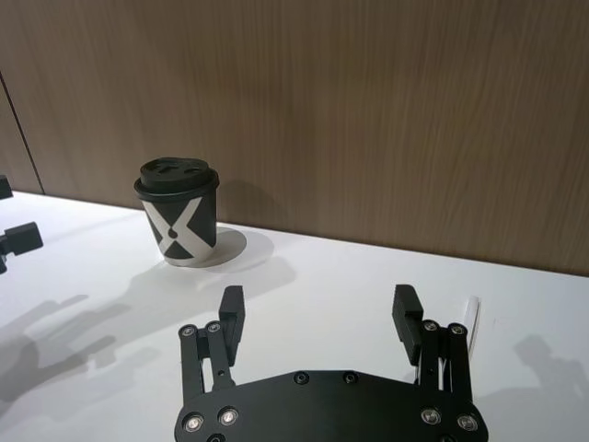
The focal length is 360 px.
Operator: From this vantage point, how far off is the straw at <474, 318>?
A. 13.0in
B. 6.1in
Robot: A
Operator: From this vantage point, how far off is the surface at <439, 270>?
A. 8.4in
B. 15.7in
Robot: B
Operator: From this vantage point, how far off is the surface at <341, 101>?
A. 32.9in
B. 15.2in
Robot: B
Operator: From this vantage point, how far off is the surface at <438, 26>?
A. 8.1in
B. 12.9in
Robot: B
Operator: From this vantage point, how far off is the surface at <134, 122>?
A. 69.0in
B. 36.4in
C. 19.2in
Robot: C
